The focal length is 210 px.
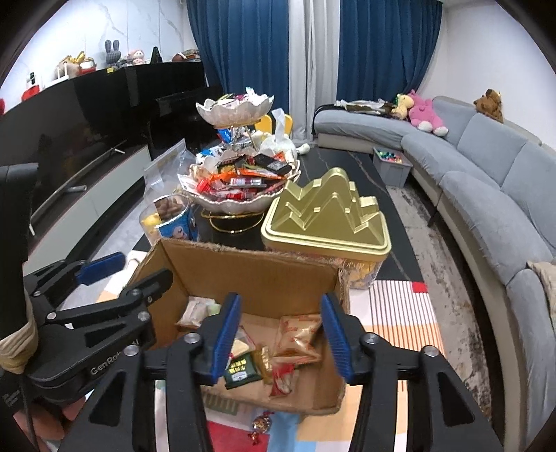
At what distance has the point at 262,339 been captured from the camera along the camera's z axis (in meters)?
0.299

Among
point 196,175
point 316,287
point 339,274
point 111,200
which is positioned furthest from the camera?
point 111,200

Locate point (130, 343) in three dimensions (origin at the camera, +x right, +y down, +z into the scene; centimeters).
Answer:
(-7.7, 5.3, 8.0)

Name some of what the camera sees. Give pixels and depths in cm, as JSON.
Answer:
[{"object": "mat", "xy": [396, 306], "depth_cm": 34.0}, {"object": "wrapped candy", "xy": [261, 423], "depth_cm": 19.9}]

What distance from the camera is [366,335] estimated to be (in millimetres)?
72

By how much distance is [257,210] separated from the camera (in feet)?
1.405

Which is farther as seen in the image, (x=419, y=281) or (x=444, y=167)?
(x=444, y=167)

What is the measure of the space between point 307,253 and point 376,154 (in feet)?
5.054

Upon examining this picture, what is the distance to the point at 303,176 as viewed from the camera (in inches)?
27.47

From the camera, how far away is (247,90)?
527 mm

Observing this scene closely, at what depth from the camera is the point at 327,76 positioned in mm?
1877

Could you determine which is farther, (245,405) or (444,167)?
(444,167)

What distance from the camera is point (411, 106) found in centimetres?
167.6

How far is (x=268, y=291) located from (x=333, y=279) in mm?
89

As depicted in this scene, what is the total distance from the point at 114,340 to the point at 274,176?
1.348 ft

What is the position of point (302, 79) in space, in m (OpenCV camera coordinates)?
(0.237, -1.782, 1.899)

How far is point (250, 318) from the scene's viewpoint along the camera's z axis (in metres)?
0.325

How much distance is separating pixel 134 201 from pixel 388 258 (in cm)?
171.6
